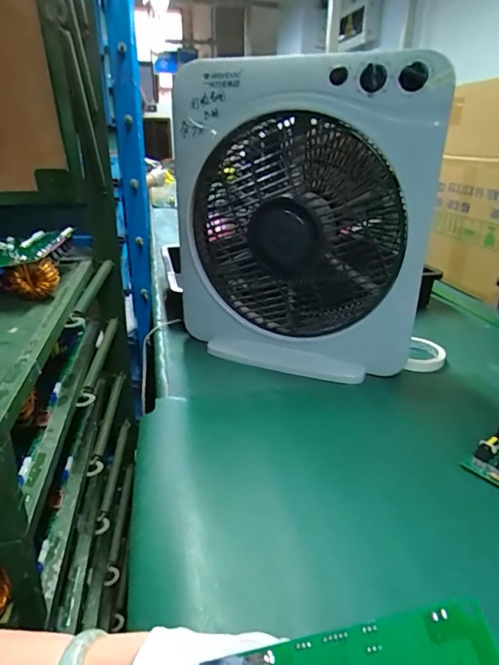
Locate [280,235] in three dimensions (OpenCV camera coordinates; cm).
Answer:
(4.4, -13.7, 63.2)

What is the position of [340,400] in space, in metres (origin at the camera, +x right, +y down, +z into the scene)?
(0.129, 0.097, 0.637)

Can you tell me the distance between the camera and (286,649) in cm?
21.4

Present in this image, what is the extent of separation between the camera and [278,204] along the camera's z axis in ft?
2.00

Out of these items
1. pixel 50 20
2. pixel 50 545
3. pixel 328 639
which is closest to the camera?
pixel 328 639

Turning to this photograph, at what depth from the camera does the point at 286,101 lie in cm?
59.3

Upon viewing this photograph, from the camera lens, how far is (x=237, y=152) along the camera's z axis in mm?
647

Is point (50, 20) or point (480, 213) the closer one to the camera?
point (50, 20)

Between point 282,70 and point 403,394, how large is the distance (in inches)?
18.26

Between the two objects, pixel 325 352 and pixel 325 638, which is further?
pixel 325 352

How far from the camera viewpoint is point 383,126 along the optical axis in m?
0.57

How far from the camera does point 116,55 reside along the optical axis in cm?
79.8

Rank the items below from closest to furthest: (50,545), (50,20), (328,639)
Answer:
(328,639), (50,545), (50,20)

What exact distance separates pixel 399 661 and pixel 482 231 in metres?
0.99

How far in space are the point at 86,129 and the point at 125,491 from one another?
740 mm

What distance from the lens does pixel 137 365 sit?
1071 millimetres

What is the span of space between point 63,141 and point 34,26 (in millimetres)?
153

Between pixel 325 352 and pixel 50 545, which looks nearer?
pixel 50 545

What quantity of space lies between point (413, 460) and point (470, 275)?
641 millimetres

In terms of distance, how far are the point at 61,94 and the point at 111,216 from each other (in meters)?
0.21

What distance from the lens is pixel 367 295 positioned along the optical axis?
0.64 meters

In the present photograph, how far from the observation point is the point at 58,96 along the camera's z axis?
67.8cm

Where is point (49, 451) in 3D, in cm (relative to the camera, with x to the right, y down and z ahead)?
(-23.0, 13.8, 51.5)
